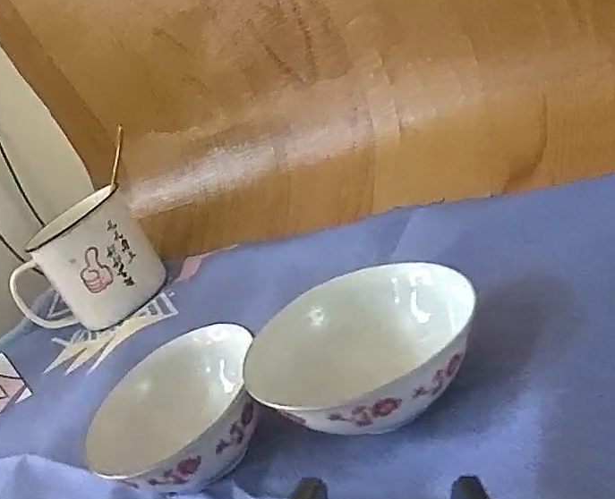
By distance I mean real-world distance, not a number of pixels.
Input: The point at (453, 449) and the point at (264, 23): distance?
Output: 35.0 cm
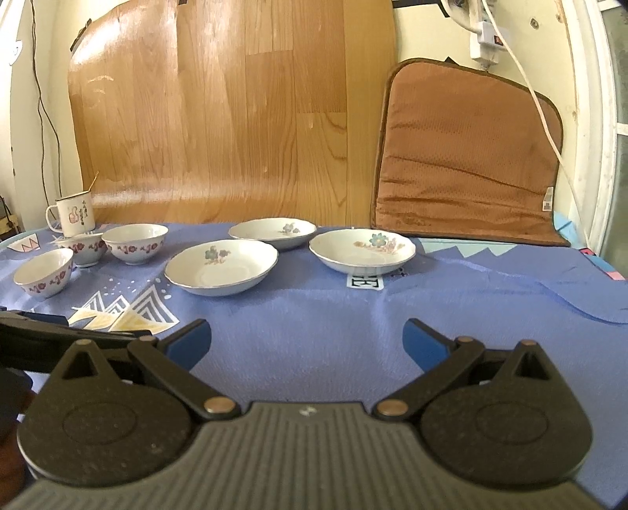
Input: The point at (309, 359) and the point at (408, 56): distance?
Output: 48.9 cm
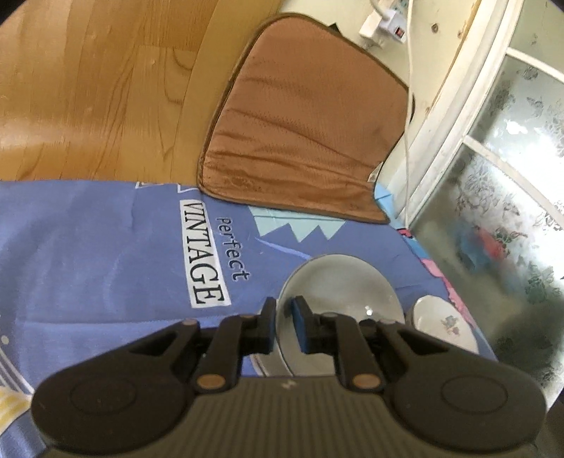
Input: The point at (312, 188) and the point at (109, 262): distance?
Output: 35.9 cm
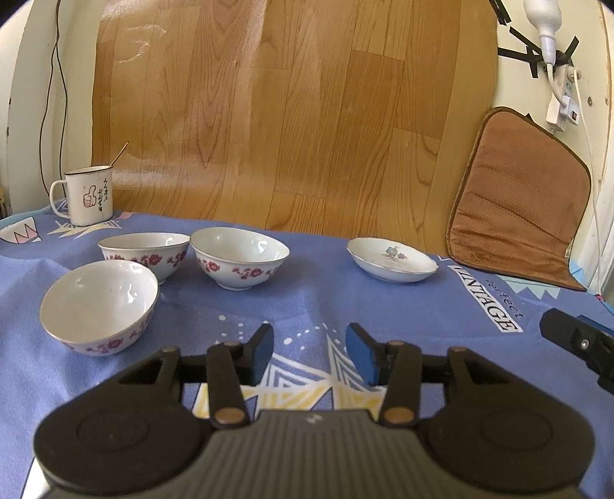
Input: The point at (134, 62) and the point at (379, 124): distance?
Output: 46.2 cm
